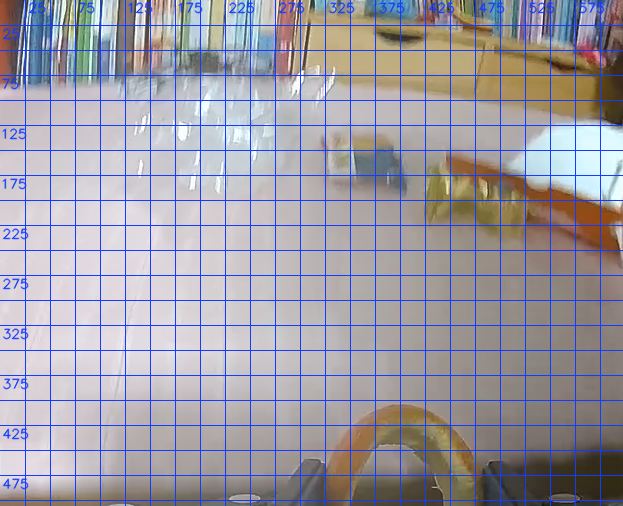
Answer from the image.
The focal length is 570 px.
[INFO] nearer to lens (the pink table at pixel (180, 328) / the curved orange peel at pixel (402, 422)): the curved orange peel
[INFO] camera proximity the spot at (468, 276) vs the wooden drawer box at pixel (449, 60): the spot at (468, 276)
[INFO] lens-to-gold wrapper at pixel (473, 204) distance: 350mm
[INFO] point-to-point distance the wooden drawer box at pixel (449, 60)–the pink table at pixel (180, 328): 612mm
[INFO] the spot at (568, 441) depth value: 205mm
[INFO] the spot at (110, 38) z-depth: 690mm
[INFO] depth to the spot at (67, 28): 657mm
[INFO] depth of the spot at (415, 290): 294mm
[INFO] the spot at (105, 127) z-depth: 500mm
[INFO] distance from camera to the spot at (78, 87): 650mm
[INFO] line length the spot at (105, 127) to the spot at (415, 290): 348mm
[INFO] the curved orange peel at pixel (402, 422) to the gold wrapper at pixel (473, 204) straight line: 236mm
